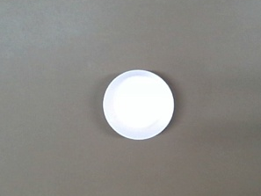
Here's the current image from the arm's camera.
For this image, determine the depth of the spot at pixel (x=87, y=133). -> Roughly 631 millimeters
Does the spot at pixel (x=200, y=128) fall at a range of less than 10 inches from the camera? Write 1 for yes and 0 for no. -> 0
